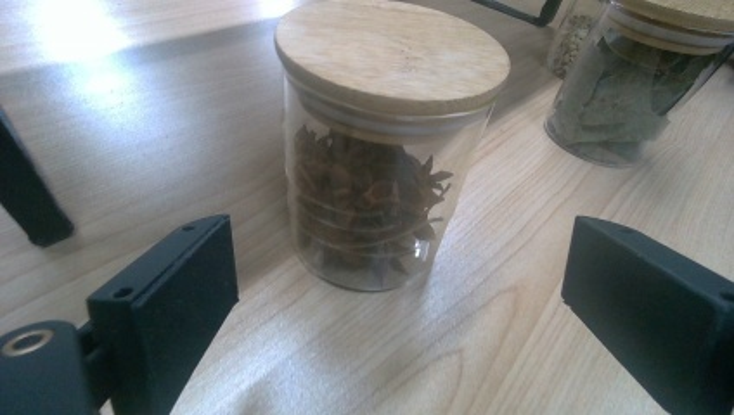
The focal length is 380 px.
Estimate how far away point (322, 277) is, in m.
0.148
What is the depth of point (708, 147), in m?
0.252
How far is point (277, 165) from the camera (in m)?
0.196
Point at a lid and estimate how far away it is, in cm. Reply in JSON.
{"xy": [388, 56], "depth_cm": 10.0}
